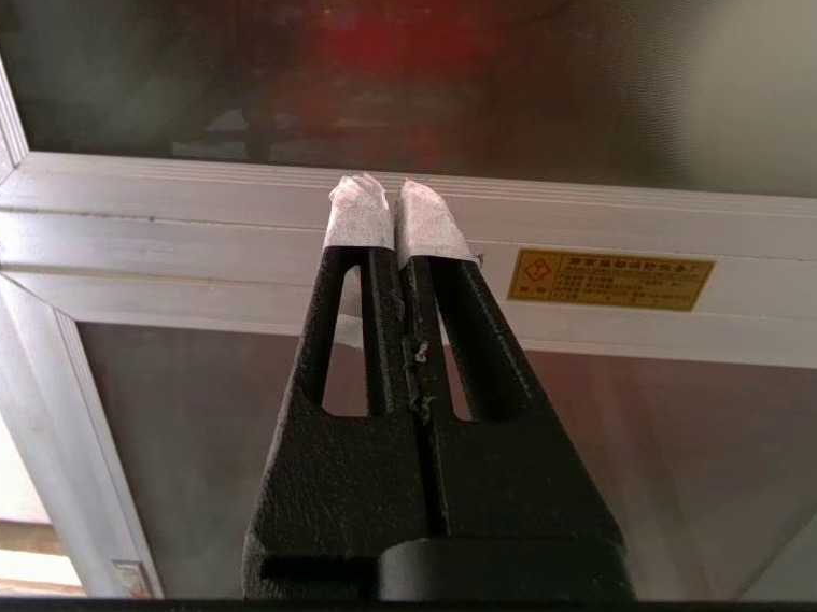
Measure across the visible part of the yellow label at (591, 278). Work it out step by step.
Physical size ≈ 9.2 cm
Edges: (514, 273), (704, 286)
Apparent size = √((704 - 514)² + (286 - 273)²) = 190 px
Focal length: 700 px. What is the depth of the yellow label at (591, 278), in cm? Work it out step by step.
Depth = focal length · physical size / apparent size = 700 · 9.2 / 190 = 33.9 cm
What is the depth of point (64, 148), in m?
0.328
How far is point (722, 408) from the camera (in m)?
0.396
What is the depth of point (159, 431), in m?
0.455
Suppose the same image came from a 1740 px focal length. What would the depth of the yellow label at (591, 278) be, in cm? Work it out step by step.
Depth = focal length · physical size / apparent size = 1740 · 9.2 / 190 = 84.3 cm
